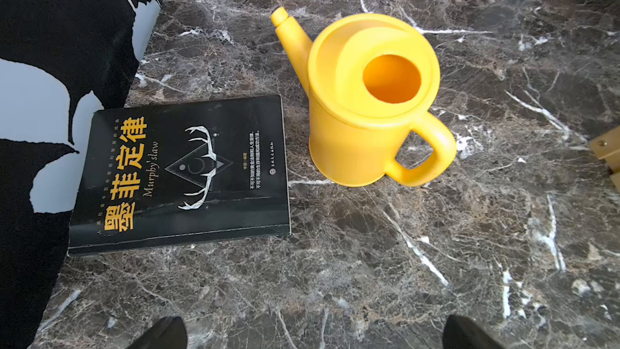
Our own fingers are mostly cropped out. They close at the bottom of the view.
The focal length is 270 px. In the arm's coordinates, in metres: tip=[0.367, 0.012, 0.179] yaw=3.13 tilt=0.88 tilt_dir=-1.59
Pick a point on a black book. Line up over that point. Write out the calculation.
Black book: pixel (184, 178)
Spot straight below the gripper: (311, 311)
Gap right in the image ≈ -0.129 m
Gap up in the image ≈ 0.116 m
Image right, in the arm's axes = (cos(yaw), sin(yaw)) = (cos(3.13), sin(3.13)) = (-1.000, 0.012)
Image up, in the arm's axes = (-sin(yaw), cos(yaw)) = (-0.012, -1.000)
Move = gap right × image right + gap up × image up = -0.129 × (-1.000, 0.012) + 0.116 × (-0.012, -1.000) = (0.128, -0.118) m
Goal = tip + move = (0.367, 0.012) + (0.128, -0.118) = (0.495, -0.106) m
Length of the move = √(0.128² + (-0.118)²) = 0.174 m
Lined up already (within 0.02 m)? 0.174 ≥ 0.02, so no
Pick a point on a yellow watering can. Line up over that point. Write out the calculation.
Yellow watering can: pixel (368, 69)
Spot straight below the gripper: (311, 311)
Gap right in the image ≈ 0.041 m
Gap up in the image ≈ 0.153 m
Image right, in the arm's axes = (cos(yaw), sin(yaw)) = (cos(3.13), sin(3.13)) = (-1.000, 0.012)
Image up, in the arm's axes = (-sin(yaw), cos(yaw)) = (-0.012, -1.000)
Move = gap right × image right + gap up × image up = 0.041 × (-1.000, 0.012) + 0.153 × (-0.012, -1.000) = (-0.043, -0.153) m
Goal = tip + move = (0.367, 0.012) + (-0.043, -0.153) = (0.324, -0.141) m
Length of the move = √((-0.043)² + (-0.153)²) = 0.159 m
Lined up already (within 0.02 m)? 0.159 ≥ 0.02, so no
